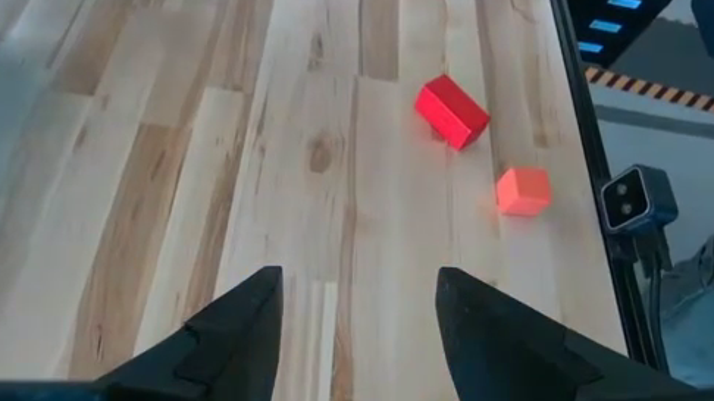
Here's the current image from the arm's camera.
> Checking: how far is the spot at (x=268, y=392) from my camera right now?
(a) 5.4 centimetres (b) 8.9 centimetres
(b)
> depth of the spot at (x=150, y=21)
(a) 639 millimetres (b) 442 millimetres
(b)
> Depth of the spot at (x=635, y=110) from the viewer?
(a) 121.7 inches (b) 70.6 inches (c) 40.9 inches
(b)
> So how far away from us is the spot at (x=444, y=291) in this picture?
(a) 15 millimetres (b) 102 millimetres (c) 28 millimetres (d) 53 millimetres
(b)
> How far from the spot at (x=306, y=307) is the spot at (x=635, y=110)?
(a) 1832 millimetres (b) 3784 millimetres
(a)
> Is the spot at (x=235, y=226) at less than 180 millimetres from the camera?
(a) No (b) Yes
(a)
